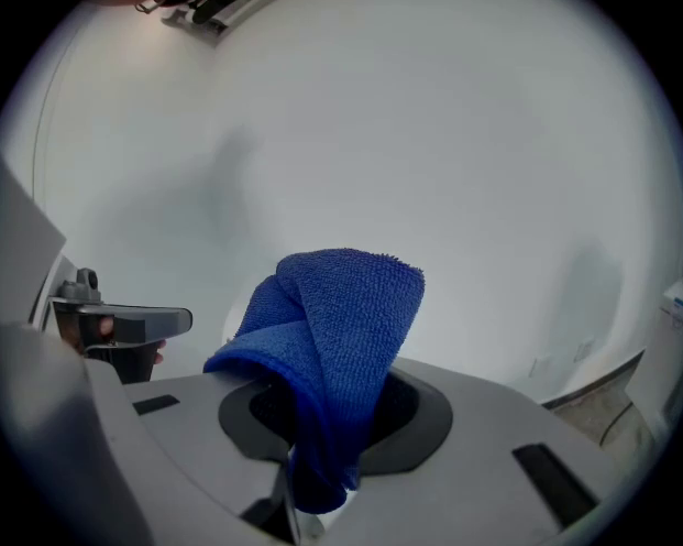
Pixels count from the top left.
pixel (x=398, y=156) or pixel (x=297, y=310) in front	Pixel (x=297, y=310).
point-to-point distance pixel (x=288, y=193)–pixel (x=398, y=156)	348 mm.
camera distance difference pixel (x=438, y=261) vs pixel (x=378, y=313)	337 mm.
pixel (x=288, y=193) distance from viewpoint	496 mm.
